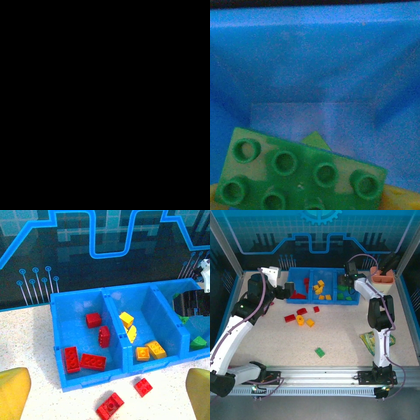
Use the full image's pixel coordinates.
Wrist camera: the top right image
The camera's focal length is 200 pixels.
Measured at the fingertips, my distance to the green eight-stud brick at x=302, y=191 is 2.0 cm.
